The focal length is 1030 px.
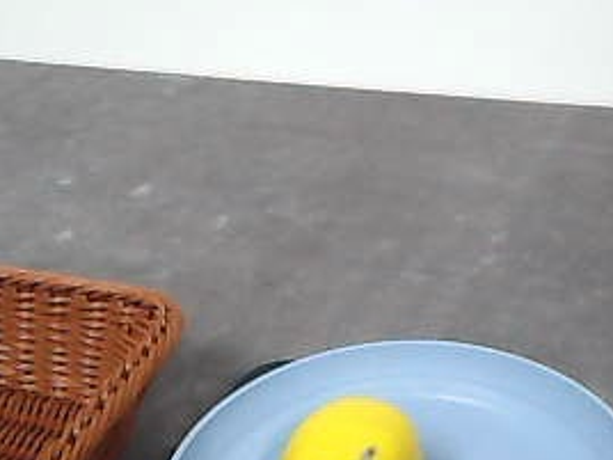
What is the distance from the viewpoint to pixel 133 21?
35.08 inches

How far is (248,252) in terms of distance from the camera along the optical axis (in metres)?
0.631

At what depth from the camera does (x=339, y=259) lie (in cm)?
61.2

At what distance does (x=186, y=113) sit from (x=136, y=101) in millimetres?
54

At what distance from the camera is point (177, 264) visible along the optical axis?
0.626 metres

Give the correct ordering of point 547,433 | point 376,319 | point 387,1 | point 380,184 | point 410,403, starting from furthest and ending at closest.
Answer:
point 387,1, point 380,184, point 376,319, point 410,403, point 547,433

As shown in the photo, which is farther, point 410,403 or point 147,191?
point 147,191

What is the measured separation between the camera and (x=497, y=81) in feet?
2.570

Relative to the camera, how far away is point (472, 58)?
782mm

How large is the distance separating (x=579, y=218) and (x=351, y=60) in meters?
0.270

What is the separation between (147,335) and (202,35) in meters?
0.464

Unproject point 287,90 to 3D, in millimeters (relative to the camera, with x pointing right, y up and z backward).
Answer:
(-15, 113, -845)

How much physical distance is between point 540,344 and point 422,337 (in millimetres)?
62

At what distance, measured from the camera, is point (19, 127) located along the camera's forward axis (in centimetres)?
83.4

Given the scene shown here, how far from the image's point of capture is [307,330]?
1.811 feet

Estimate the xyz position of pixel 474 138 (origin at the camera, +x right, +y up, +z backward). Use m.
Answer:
(0.120, 0.065, -0.734)

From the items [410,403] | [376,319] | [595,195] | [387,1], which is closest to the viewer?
[410,403]

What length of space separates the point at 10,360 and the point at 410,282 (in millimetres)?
219

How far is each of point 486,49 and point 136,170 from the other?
273mm

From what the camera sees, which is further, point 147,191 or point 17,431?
point 147,191

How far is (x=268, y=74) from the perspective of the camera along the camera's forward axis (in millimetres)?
861

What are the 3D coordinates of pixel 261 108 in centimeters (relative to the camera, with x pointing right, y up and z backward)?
(-3.5, 9.5, -81.8)
